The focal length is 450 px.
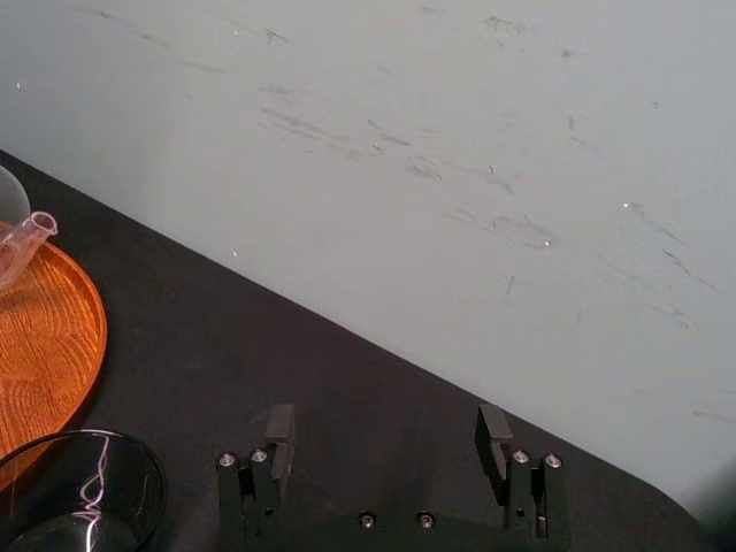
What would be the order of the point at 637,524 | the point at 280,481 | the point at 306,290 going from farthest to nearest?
the point at 306,290 > the point at 637,524 > the point at 280,481

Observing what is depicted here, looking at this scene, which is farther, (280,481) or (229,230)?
(229,230)

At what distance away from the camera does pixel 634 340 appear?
37.5 cm

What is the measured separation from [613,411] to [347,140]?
335 mm

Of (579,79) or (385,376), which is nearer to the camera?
(579,79)

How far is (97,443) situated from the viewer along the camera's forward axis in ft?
0.648

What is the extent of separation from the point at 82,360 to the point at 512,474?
0.275 meters

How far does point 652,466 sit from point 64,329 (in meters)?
0.498

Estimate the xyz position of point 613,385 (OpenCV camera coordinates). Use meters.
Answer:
(0.213, 0.090, 0.394)

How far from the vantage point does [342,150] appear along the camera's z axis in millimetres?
393

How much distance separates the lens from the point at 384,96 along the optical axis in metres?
0.366

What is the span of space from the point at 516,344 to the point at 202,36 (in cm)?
39.1

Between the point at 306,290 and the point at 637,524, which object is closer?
the point at 637,524

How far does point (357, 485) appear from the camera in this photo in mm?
289

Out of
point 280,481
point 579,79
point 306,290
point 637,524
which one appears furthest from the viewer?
point 306,290

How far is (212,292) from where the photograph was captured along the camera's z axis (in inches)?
16.30

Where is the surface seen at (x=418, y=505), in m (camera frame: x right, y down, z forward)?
(0.031, 0.145, 0.294)

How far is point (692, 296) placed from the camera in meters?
0.349

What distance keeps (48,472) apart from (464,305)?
316 mm

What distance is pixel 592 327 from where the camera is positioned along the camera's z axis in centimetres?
38.1

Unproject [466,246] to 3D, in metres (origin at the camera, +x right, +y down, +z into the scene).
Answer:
(0.082, -0.031, 0.389)

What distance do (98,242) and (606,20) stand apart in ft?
1.481

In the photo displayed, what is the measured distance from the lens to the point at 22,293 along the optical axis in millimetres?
323
